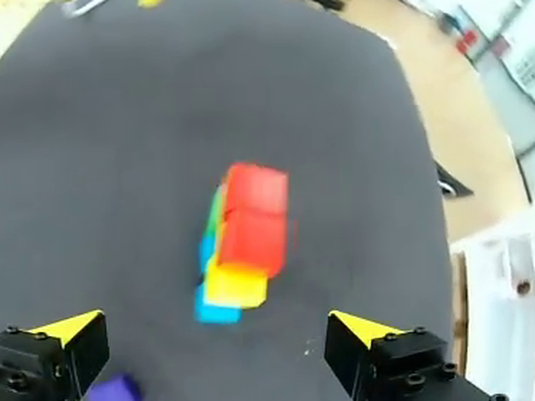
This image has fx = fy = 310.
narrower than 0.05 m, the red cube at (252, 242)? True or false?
true
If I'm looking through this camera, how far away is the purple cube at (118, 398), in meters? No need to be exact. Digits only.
0.18
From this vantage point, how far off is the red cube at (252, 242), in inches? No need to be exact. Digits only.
6
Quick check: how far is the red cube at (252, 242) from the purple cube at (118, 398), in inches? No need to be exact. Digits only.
6
